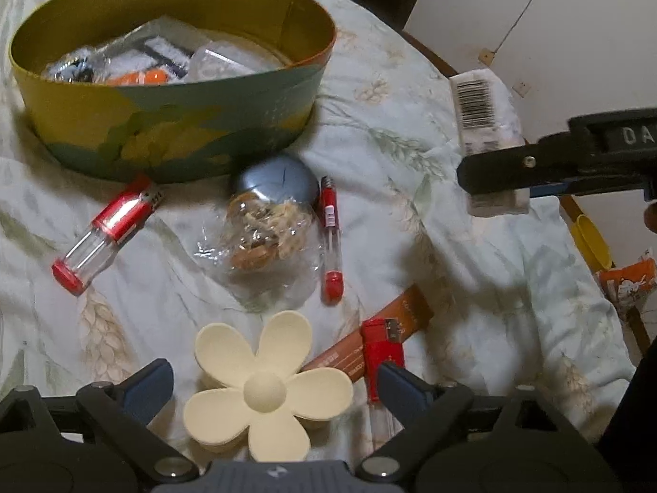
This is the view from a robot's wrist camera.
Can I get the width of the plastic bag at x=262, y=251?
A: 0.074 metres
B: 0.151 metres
A: 0.074 metres
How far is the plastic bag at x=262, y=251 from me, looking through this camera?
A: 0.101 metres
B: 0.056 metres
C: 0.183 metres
C: 0.183 metres
